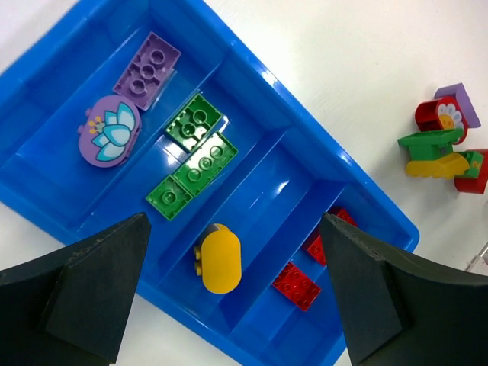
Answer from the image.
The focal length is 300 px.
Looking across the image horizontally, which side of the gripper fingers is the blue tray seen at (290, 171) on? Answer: right
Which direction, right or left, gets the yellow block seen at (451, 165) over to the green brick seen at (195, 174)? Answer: left
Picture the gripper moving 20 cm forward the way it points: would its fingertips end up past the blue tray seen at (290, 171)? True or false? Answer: true
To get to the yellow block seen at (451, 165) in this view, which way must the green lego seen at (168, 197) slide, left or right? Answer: right
